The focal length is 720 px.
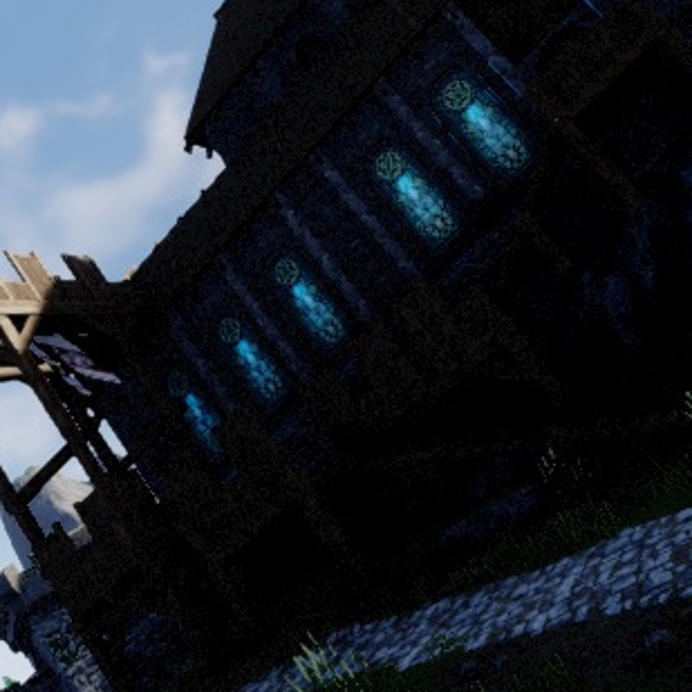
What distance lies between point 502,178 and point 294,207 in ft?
23.1

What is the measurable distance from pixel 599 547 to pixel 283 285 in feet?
51.0

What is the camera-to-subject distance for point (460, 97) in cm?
2123

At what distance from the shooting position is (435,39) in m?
21.4

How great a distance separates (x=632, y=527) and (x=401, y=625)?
4.65 metres

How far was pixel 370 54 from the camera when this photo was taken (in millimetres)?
22538

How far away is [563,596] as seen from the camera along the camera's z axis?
975 centimetres

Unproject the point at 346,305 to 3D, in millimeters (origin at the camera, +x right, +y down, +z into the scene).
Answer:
(74, -1354, 23278)

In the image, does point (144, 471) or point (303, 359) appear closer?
point (303, 359)

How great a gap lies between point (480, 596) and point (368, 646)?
7.91ft

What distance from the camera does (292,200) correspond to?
943 inches

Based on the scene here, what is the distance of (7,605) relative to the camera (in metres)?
51.1

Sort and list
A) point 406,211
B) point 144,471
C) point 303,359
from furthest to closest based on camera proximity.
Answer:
point 144,471, point 303,359, point 406,211

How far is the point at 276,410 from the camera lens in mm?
24468

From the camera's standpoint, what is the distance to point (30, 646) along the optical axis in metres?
54.4

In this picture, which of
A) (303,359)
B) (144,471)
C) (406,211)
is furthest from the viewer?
(144,471)

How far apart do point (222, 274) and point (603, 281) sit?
12869 mm

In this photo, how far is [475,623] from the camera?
10948 millimetres

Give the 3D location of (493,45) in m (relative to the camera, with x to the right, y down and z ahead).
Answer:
(4.33, -8.75, 20.19)

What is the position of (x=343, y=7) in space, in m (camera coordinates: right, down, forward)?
(-0.02, -12.39, 25.77)

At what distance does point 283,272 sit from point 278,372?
3.42 metres

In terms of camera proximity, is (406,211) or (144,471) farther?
(144,471)

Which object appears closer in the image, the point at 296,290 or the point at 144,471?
the point at 296,290
